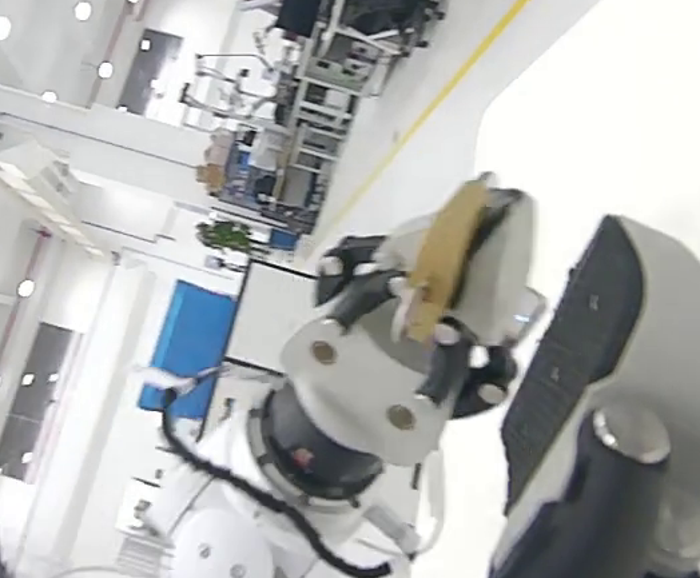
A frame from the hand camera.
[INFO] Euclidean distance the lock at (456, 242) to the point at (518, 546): 0.16 m
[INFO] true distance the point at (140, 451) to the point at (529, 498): 7.17 m
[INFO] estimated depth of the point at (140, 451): 6.71 m
